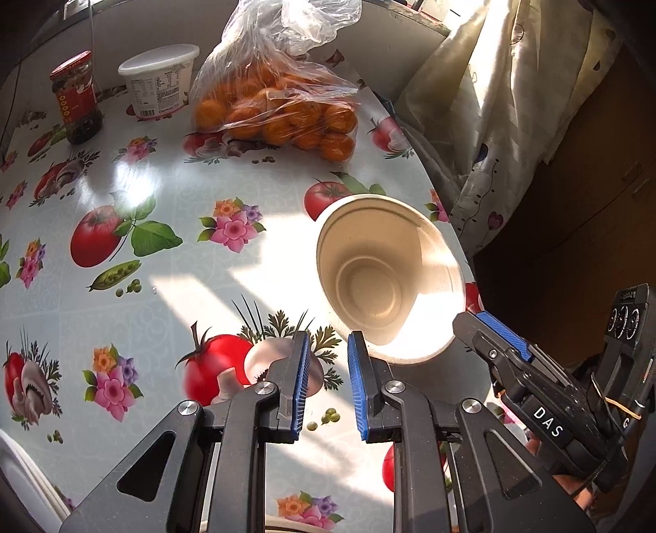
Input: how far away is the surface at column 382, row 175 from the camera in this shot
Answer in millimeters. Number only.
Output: 293
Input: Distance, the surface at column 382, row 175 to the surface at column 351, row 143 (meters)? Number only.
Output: 0.059
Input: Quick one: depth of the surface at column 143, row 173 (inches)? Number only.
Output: 7.9
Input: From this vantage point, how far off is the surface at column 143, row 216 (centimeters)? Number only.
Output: 18.4
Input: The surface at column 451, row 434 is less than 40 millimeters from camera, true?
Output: no
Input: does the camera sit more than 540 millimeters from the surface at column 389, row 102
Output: no
